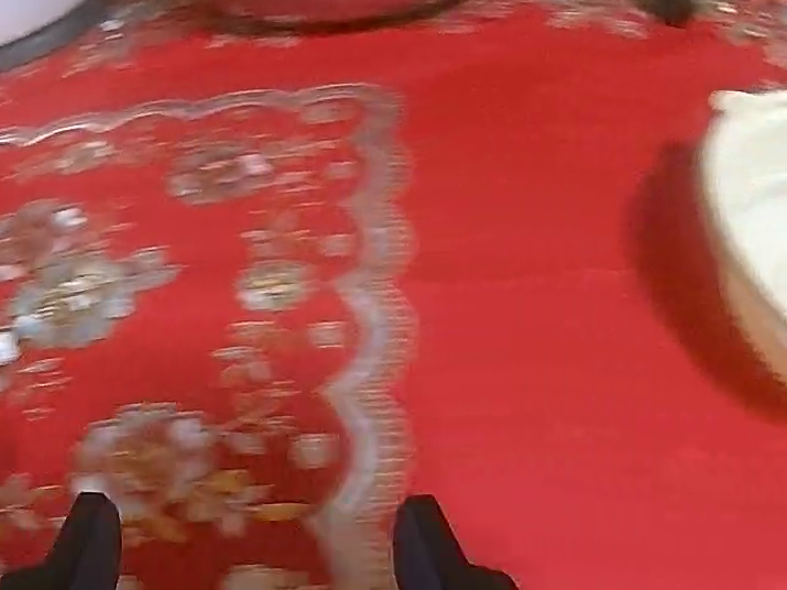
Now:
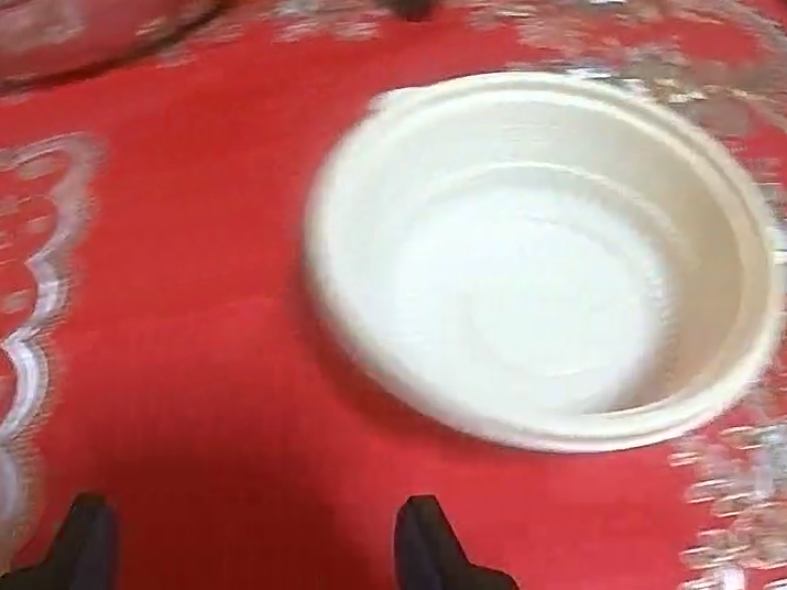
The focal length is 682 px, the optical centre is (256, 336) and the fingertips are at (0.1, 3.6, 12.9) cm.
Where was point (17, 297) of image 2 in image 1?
[338, 240]
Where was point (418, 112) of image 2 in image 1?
[755, 118]
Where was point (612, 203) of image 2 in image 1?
out of view
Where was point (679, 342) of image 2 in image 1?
out of view
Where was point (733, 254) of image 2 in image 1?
out of view
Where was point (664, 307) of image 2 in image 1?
out of view
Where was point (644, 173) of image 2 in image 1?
out of view
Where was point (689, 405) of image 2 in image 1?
out of view
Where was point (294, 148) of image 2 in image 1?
[600, 131]
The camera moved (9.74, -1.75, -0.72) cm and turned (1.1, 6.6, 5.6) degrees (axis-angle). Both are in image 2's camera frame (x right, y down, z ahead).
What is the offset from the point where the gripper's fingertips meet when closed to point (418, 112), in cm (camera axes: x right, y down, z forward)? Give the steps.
Same point in image 1: (755, 118)
Lens distortion: too large to triangulate
Estimated depth ≈ 21.8 cm
Right of the camera ≈ 5.5 cm
Down from the camera ≈ -7.6 cm
From the fingertips = (right, down, depth) - fingertips = (5.5, -7.6, 21.8) - (0.1, 3.6, 12.9) = (5.4, -11.2, 8.9) cm
Between the fingers? no
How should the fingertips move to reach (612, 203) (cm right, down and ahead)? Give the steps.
Same point in image 1: out of view, so can't triangulate
Estimated depth ≈ 22.2 cm
Right of the camera ≈ 13.1 cm
Down from the camera ≈ -4.9 cm
From the fingertips = (right, down, depth) - fingertips = (13.1, -4.9, 22.2) - (0.1, 3.6, 12.9) = (13.0, -8.5, 9.3) cm
Between the fingers? no
